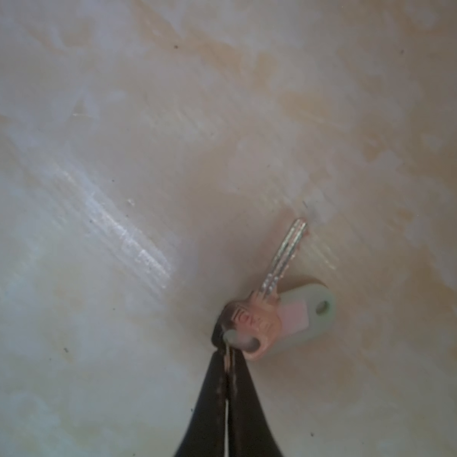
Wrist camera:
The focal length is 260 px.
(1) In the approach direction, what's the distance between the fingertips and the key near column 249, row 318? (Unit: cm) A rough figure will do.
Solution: 1 cm
